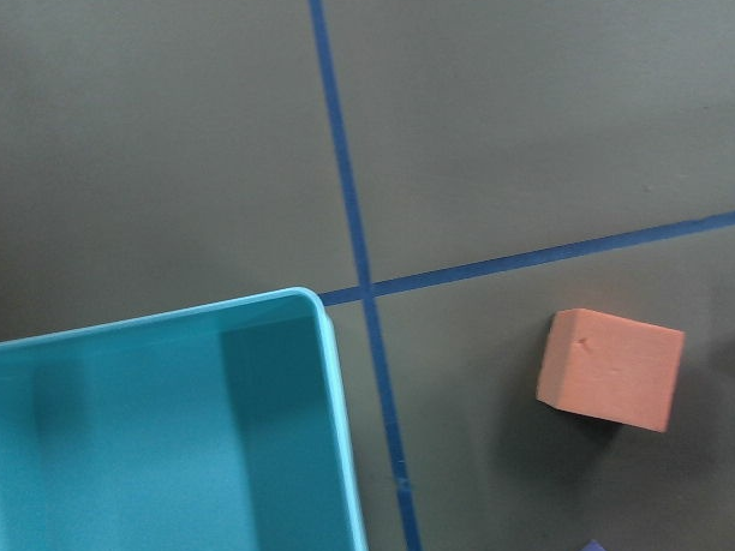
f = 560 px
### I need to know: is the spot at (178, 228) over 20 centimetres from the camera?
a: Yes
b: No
a

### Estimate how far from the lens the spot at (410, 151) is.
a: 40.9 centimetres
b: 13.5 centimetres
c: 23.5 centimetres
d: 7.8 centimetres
a

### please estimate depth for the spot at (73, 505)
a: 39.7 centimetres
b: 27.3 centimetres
a

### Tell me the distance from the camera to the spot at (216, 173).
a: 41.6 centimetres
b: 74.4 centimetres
a

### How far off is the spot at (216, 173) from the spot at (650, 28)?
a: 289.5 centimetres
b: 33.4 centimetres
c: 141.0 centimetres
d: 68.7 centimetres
b

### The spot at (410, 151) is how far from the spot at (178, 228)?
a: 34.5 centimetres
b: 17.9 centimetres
b

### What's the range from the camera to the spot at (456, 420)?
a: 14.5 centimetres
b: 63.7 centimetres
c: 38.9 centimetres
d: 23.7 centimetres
c

